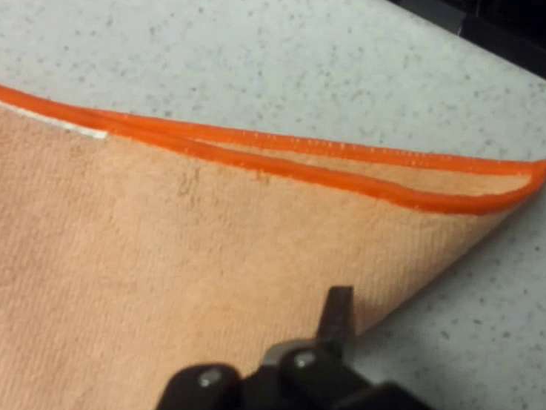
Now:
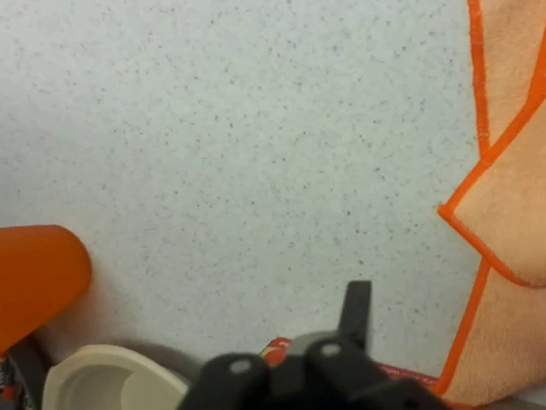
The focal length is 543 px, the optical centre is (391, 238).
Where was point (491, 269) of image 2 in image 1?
out of view
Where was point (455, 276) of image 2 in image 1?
out of view
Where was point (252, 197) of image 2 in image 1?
out of view
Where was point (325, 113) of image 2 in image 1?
out of view
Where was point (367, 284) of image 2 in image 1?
on the gripper
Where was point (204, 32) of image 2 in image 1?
out of view
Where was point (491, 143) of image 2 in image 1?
out of view
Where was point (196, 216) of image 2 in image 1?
out of view
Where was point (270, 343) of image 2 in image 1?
out of view
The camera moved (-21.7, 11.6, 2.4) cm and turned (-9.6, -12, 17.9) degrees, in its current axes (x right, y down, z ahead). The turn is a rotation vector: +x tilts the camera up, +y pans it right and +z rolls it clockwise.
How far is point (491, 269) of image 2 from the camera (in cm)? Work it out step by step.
In image 1: out of view, so can't triangulate
Depth ≈ 27.2 cm
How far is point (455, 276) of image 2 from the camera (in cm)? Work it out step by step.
In image 1: out of view, so can't triangulate
Depth ≈ 28.6 cm
